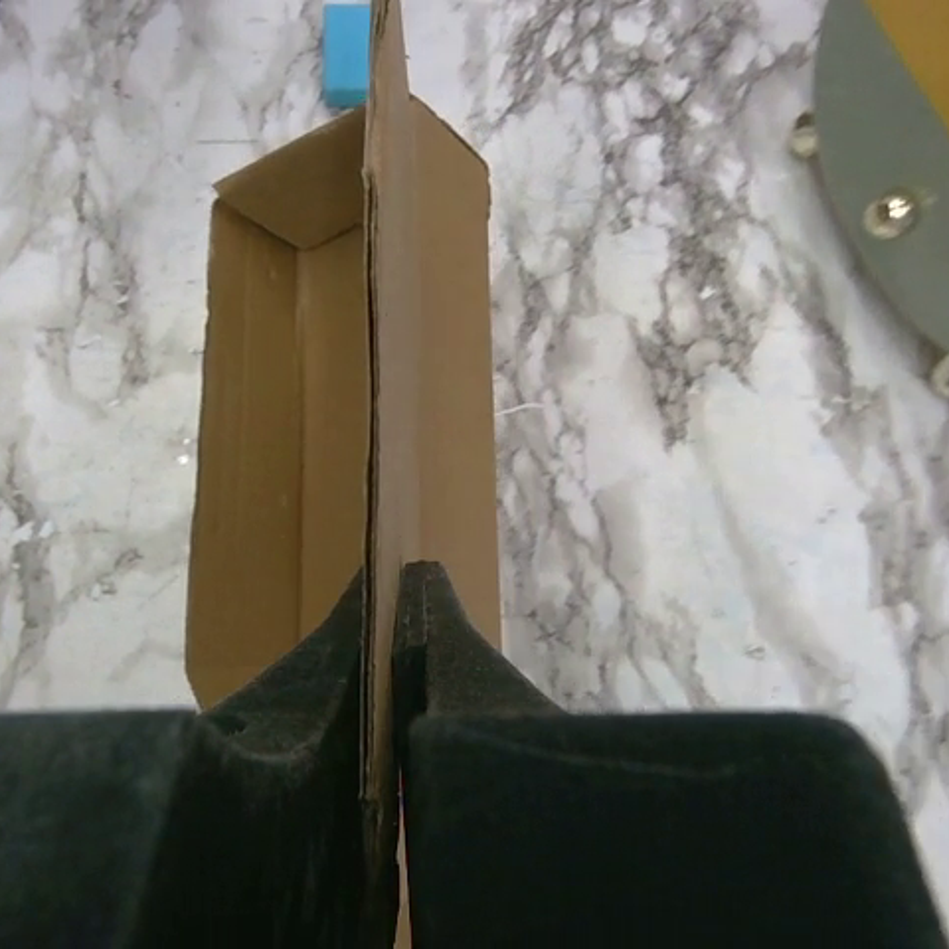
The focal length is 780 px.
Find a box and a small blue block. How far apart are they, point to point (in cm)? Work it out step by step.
Box: at (346, 406), depth ≈ 29.4 cm
Small blue block: at (350, 30), depth ≈ 42.3 cm
Gap across the image ≈ 21.8 cm
Depth gap = 42.3 - 29.4 = 12.9 cm
Distance = √(gap across the image² + depth gap²) = √(21.8² + 12.9²) = 25.3 cm
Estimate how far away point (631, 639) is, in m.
0.359
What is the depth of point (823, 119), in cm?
38.7
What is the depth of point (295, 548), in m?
0.287
